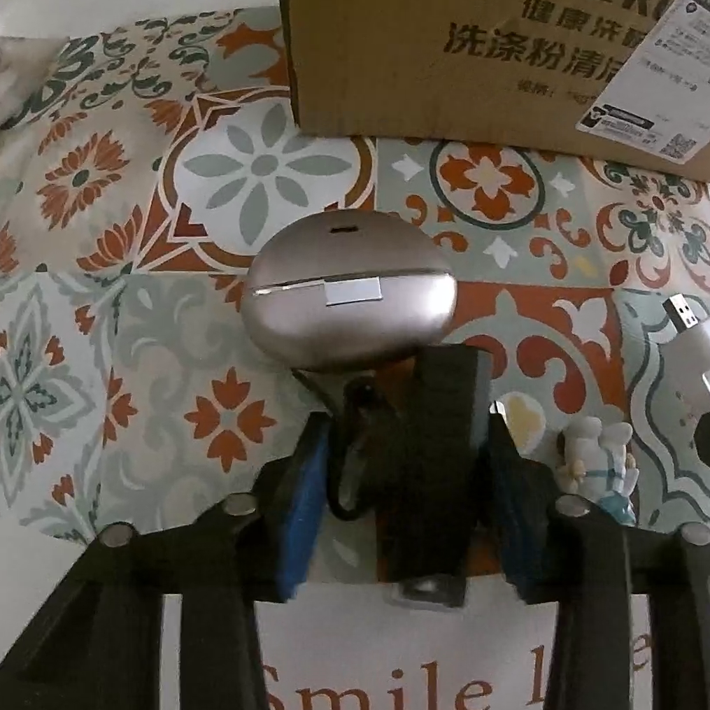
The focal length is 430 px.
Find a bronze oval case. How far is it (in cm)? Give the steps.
Location: (349, 290)
Edges: (245, 290), (455, 290)
Span in pixels = 455 - 245 = 210 px
Real span ~ 6.0 cm
Distance from the camera = focal length * real span / span in pixels = 430 * 6.0 / 210 = 12.3 cm
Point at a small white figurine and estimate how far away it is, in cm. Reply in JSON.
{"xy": [599, 464], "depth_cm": 11.7}
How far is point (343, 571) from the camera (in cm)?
11.3
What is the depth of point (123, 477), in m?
0.112
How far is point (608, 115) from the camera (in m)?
0.154
